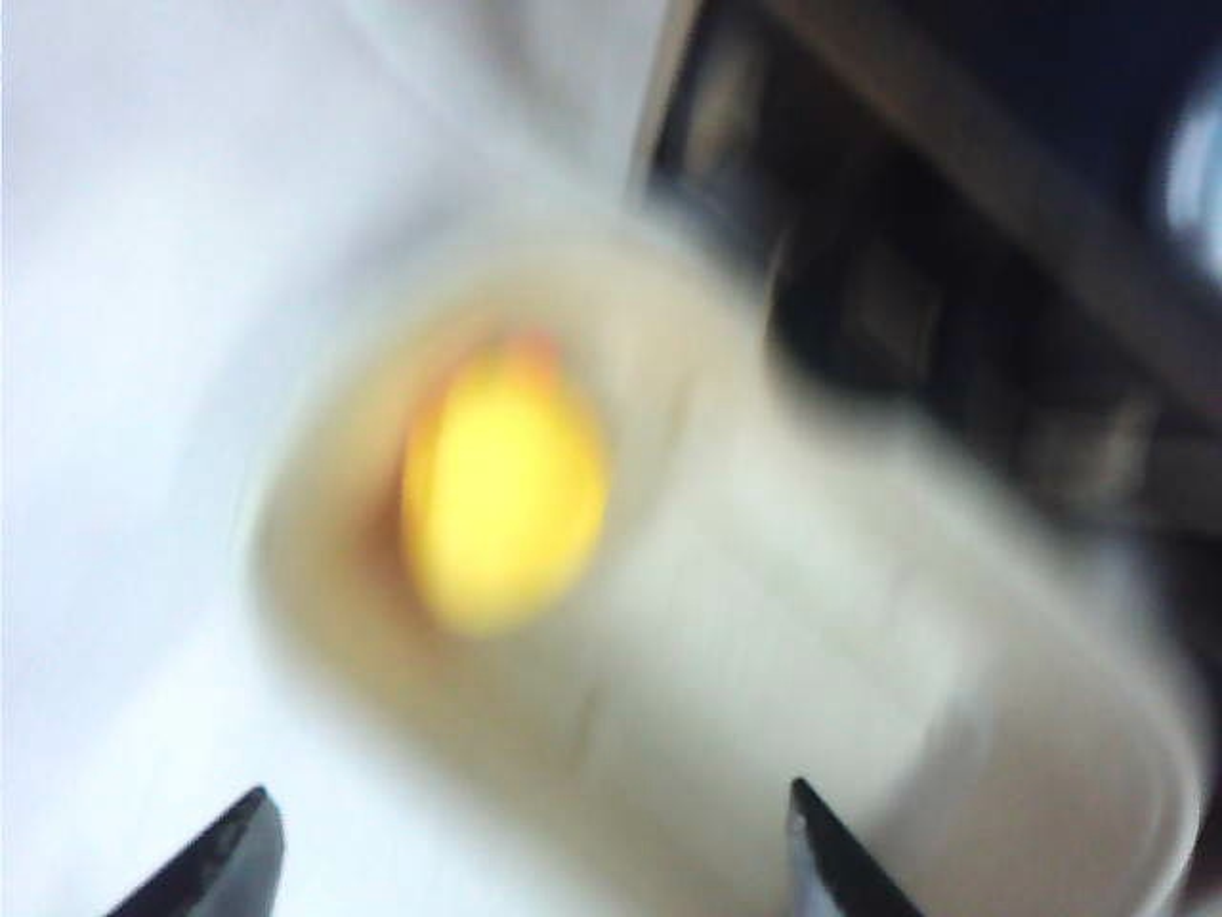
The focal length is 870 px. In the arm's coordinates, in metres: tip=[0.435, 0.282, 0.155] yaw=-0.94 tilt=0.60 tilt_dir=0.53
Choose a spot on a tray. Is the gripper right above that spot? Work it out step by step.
Tray: at (919, 765)
Where the gripper would land: (556, 629)
Error right in the image: about 0.089 m
Error up in the image: about -0.032 m
Image right, in the arm's axes = (cos(yaw), sin(yaw)) = (cos(-0.94), sin(-0.94)) = (0.590, -0.808)
Image up, in the arm's axes = (-sin(yaw), cos(yaw)) = (0.808, 0.590)
Move = error right * image right + error up * image up = 0.089 * (0.590, -0.808) + (-0.032) * (0.808, 0.590) = (0.027, -0.091) m
New position = tip + move = (0.435, 0.282) + (0.027, -0.091) = (0.462, 0.191) m
Length of the move = sqrt(0.027^2 + (-0.091)^2) = 0.095 m
Lined up (within 0.02 m)? 0.095 >= 0.02, so no
